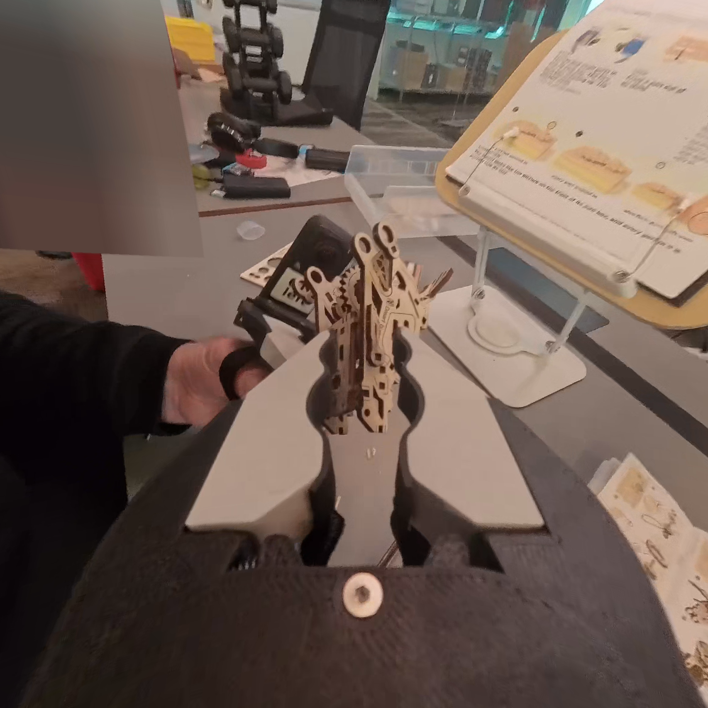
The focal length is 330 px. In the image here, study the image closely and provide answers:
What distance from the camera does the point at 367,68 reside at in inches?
52.66

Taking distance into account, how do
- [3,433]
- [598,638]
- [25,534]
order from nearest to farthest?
[598,638] → [25,534] → [3,433]

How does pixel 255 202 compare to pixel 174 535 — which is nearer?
pixel 174 535

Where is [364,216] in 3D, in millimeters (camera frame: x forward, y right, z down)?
(698, 26, -286)

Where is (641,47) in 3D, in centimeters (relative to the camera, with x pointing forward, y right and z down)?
(33.9, 29.6, -31.5)

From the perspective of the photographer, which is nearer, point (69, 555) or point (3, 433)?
point (69, 555)

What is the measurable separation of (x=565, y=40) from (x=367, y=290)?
463mm

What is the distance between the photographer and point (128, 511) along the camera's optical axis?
6.6 centimetres

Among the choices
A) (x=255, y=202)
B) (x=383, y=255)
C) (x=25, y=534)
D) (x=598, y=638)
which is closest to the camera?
(x=598, y=638)

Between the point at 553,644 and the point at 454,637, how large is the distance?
1.3cm

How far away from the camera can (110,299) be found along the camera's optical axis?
469 millimetres

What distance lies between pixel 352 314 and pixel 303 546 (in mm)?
206

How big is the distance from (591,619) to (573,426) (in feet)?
1.349

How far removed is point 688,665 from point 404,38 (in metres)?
5.842

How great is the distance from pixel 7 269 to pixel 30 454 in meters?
1.803

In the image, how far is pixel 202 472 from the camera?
7.3 centimetres

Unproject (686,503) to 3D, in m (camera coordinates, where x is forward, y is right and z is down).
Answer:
(0.331, 0.349, 0.155)

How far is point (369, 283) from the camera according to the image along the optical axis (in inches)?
6.35

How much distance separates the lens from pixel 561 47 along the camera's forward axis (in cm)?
38.3

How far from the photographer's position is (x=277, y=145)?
807 millimetres

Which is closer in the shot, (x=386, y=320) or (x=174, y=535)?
(x=174, y=535)

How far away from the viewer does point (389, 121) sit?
3983mm

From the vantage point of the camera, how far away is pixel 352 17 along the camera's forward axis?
1.370 m
